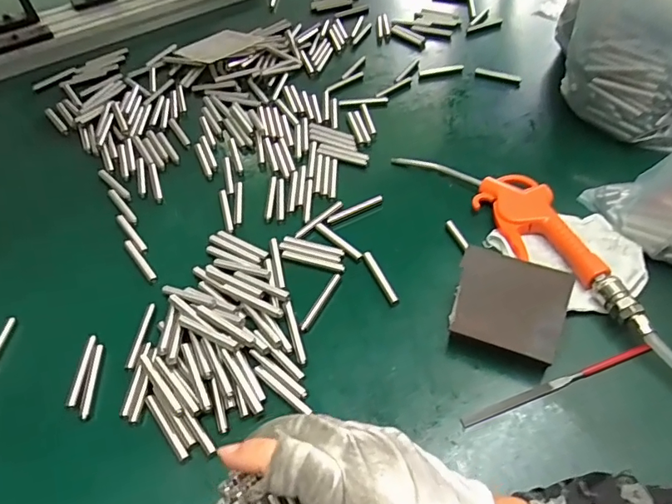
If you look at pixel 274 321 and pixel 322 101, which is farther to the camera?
pixel 322 101

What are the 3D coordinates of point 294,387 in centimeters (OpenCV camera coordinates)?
(-3.0, 9.9, 36.0)

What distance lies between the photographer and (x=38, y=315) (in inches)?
16.85

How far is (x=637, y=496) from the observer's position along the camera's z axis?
9.39 inches

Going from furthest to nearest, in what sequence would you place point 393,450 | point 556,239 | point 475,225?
1. point 475,225
2. point 556,239
3. point 393,450

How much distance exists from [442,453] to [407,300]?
0.408 ft

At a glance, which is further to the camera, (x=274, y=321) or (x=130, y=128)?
(x=130, y=128)

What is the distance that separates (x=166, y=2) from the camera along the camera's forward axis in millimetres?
784

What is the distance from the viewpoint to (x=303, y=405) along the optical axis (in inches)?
13.88

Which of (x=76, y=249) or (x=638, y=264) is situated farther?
(x=76, y=249)

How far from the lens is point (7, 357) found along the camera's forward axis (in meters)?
0.406

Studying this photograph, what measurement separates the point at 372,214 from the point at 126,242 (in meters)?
0.231

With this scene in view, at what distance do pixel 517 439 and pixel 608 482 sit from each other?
2.77 inches

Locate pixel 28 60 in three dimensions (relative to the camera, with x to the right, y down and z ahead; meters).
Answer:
(-0.415, -0.260, 0.698)

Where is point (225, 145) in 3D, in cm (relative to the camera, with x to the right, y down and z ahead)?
(-12.1, -11.8, 55.7)

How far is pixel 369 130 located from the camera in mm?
552

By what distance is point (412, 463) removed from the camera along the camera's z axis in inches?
9.72

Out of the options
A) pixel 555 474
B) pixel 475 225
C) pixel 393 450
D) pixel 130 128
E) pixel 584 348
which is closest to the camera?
pixel 393 450

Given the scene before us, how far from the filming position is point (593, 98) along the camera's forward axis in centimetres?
48.5

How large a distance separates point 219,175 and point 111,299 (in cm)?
17.0

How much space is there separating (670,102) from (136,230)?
0.532 metres

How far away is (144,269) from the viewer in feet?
1.472

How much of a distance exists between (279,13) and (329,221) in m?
0.468
